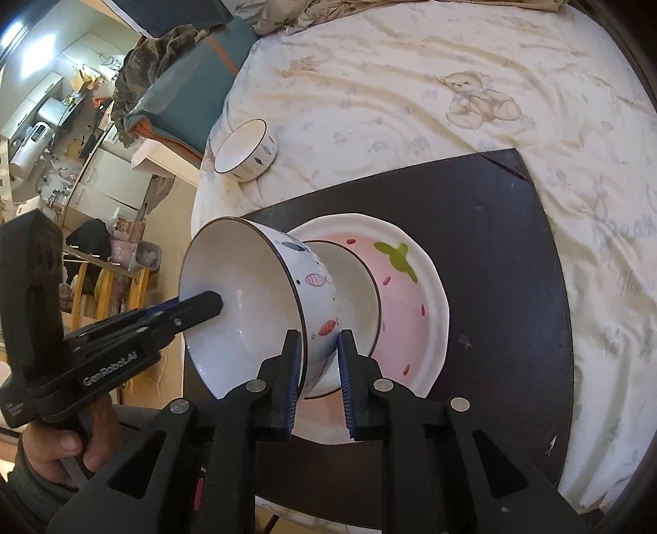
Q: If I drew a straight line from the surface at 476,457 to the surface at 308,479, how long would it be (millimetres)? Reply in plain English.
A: Straight-line distance, the surface at 476,457 to the surface at 308,479: 241 millimetres.
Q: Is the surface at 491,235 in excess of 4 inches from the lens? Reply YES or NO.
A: YES
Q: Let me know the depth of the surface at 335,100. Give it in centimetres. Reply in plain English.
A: The distance from the camera to the surface at 335,100 is 35.4 centimetres.
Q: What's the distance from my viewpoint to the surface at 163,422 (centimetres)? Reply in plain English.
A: The surface at 163,422 lies at roughly 5.5 centimetres from the camera.
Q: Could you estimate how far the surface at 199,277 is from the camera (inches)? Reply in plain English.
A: From the viewpoint of this photo, the surface at 199,277 is 6.7 inches away.
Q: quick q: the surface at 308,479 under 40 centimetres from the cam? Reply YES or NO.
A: YES
